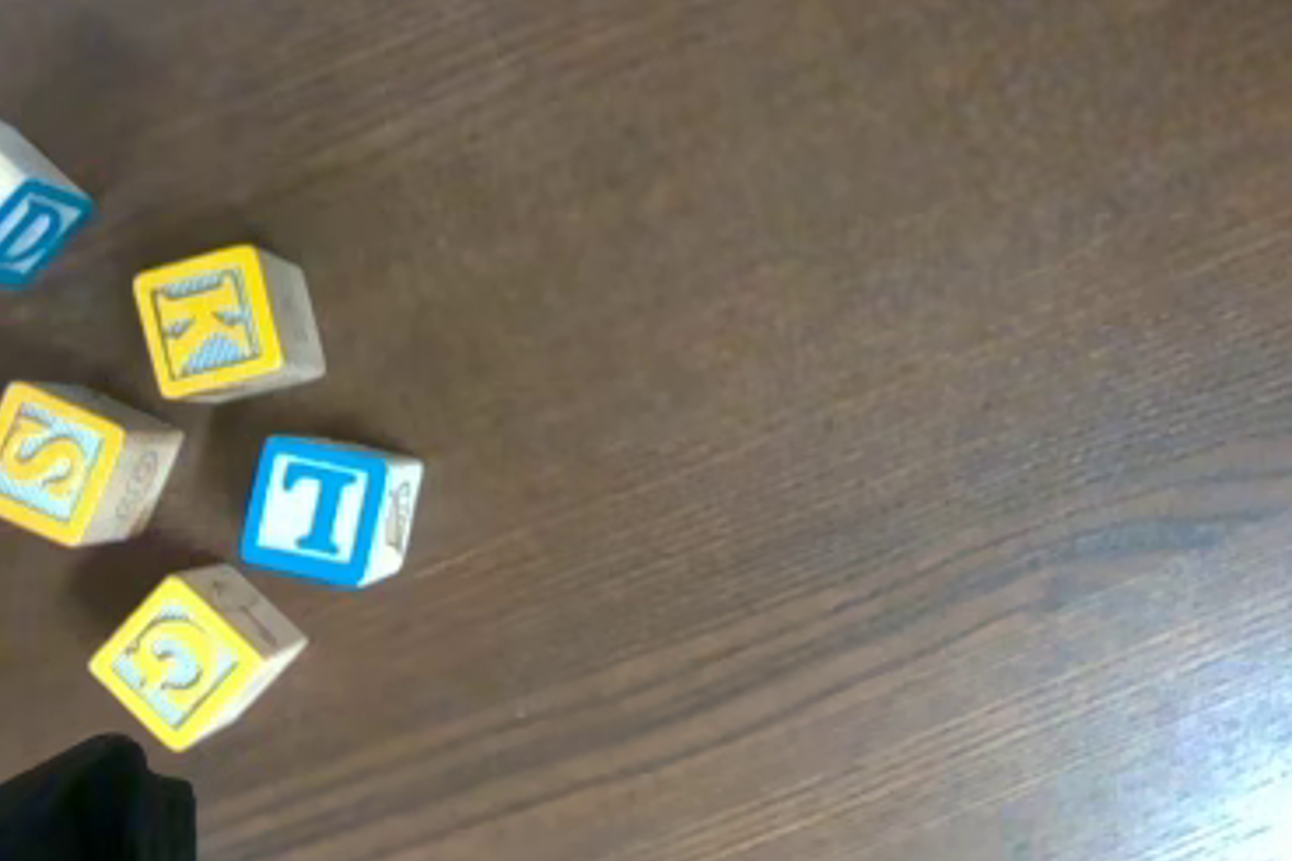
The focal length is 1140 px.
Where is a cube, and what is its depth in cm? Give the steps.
Position in the image: (71, 463)
Opposite edges: (43, 532), (101, 397)
Size in the image = sqrt((101 - 43)^2 + (532 - 397)^2) = 147 px
True size: about 3.4 cm
Depth = focal length * true size / size in the image = 1140 * 3.4 / 147 = 26.4 cm
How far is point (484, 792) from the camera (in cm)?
29.0
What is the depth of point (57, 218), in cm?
28.7
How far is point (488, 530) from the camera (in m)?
0.29
